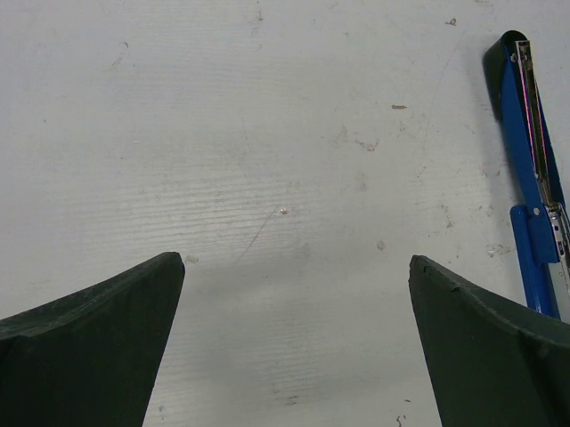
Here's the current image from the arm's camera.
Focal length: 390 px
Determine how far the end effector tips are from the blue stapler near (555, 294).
About 25.5 centimeters

